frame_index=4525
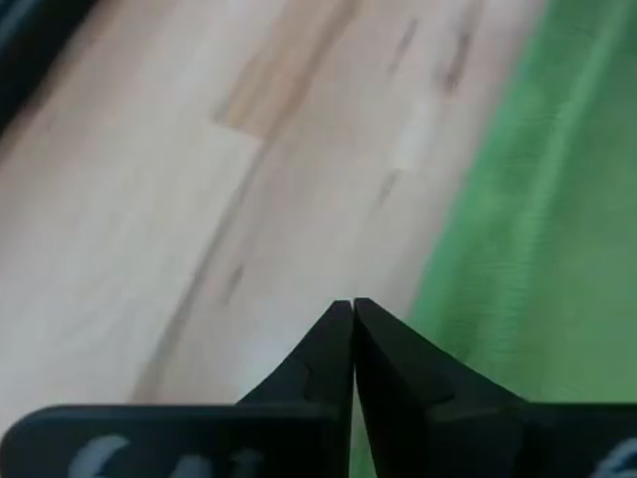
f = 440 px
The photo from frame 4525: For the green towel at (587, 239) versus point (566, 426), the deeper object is the green towel at (587, 239).
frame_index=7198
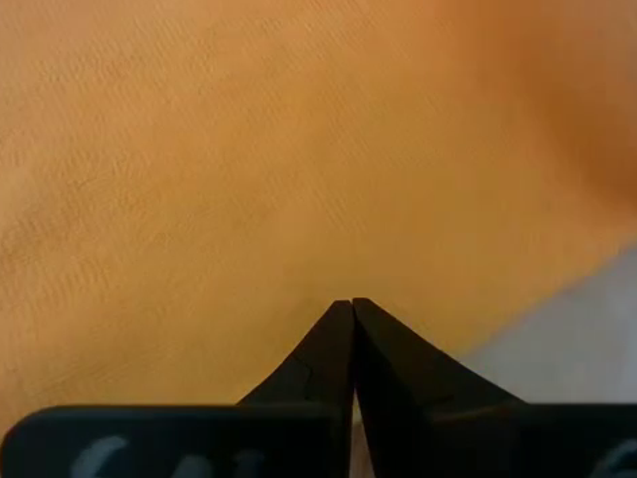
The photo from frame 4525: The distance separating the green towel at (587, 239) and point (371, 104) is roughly 3.2in.
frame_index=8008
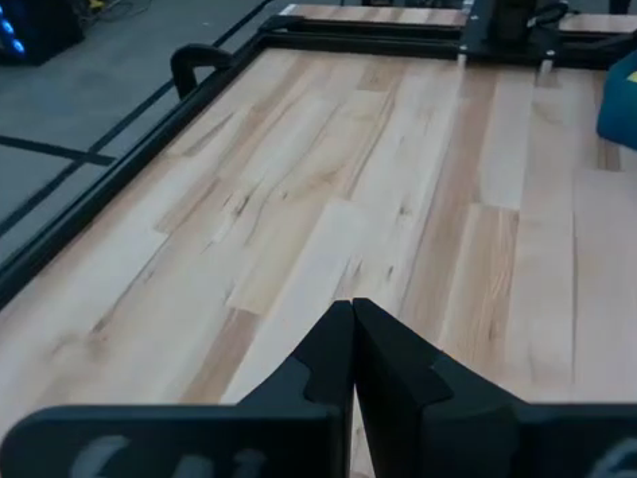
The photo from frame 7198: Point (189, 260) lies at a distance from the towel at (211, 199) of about 0.8in.
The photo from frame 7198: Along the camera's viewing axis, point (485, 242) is 5.1in out.
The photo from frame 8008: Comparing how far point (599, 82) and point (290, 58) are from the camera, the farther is point (290, 58).
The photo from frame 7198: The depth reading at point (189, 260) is 4.7in.
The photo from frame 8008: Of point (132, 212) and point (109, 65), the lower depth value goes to point (132, 212).
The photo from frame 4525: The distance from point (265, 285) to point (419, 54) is 4.0in.
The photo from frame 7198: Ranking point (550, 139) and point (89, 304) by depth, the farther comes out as point (550, 139).
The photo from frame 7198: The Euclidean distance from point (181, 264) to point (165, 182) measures 1.0in.
